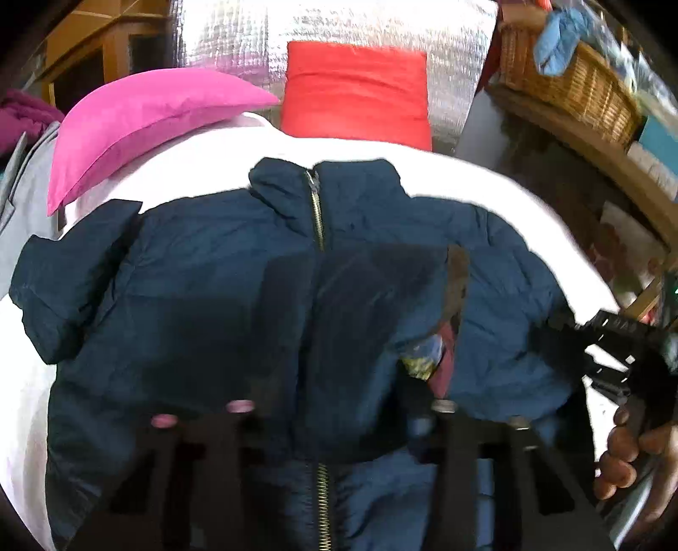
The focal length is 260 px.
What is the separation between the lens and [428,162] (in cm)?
45.1

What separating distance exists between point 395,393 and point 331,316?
4.4 cm

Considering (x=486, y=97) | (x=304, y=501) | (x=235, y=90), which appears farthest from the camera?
(x=486, y=97)

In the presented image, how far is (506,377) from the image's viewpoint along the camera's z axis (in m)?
0.156

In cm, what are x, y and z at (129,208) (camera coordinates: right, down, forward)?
(-20.3, -8.0, 18.3)

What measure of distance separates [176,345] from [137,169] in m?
0.326

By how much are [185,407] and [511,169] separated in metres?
1.130

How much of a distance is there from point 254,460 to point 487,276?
0.219 m

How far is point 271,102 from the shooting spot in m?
0.324

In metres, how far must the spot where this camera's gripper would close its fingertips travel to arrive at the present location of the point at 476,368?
0.103

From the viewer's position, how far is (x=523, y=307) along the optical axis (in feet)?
0.623

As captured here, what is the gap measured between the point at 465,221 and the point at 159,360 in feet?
1.008

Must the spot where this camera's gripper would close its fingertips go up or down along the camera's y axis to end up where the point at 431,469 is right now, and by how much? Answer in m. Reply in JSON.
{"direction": "down", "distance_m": 0.066}

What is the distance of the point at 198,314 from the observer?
0.171 metres

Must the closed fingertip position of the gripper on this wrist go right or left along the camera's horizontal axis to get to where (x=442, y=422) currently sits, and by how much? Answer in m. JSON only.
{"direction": "right", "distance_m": 0.034}

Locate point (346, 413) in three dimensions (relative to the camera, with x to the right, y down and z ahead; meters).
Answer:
(0.003, 0.049, 0.096)

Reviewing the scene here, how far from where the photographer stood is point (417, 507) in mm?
100

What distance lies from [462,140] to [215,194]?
85.5 cm

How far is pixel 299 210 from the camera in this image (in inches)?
8.90

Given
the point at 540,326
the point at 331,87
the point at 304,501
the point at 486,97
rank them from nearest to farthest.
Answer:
the point at 304,501 < the point at 540,326 < the point at 331,87 < the point at 486,97

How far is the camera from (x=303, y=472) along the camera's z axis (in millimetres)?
109

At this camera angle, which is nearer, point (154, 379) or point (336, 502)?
point (336, 502)

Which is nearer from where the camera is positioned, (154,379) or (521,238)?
(154,379)

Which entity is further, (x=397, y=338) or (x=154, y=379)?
(x=154, y=379)

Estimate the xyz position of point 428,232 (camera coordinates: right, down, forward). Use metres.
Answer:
(0.086, -0.056, 0.236)

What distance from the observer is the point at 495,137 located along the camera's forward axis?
0.702m

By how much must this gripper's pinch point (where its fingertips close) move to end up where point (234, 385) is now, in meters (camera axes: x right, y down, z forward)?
(-0.065, 0.024, 0.015)
